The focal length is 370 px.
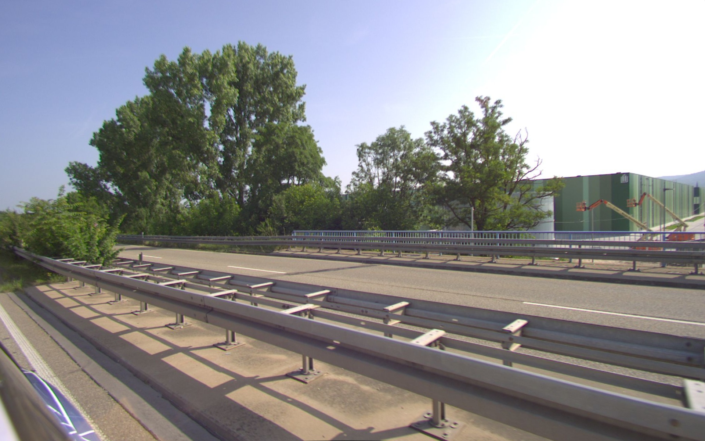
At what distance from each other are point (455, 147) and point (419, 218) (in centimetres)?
571

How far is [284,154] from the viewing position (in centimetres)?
3846

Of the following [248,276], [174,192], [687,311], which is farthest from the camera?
[174,192]

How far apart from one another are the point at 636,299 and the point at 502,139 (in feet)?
49.0

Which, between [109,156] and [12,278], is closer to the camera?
[12,278]

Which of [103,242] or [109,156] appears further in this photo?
[109,156]

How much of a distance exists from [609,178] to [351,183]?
7108 centimetres

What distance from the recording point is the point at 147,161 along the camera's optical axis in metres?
63.6

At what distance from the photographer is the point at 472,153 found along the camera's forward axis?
2306 centimetres

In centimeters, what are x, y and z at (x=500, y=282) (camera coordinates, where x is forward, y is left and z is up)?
(1047, -439, -176)

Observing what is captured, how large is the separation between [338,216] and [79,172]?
75.4 metres

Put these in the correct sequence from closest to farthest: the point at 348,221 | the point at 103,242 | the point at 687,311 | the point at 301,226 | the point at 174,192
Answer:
the point at 687,311, the point at 103,242, the point at 348,221, the point at 301,226, the point at 174,192

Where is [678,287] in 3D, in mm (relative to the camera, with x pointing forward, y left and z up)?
(9095, -8236, -1637)

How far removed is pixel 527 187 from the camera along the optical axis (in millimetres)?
21524

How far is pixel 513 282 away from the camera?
10.5 meters

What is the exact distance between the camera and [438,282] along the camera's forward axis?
10915mm

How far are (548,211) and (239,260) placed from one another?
1673 centimetres

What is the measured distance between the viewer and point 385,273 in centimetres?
1320

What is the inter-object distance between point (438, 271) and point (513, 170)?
31.8 ft

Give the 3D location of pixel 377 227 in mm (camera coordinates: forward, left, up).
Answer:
(20565, -1692, -449)

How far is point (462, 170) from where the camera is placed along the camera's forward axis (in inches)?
819

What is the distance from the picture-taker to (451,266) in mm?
13282

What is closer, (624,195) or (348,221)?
(348,221)
